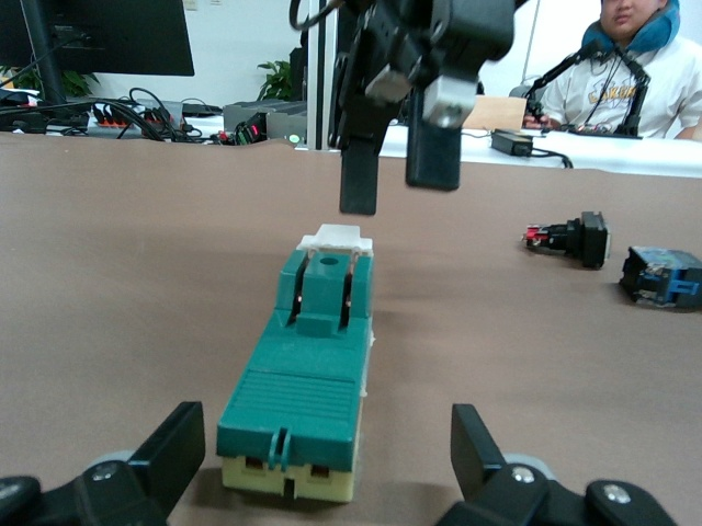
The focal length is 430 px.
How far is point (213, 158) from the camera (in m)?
0.617
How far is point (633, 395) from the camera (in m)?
0.199
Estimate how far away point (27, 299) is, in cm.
24.1
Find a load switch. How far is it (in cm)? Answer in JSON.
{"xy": [301, 384], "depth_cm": 14.8}
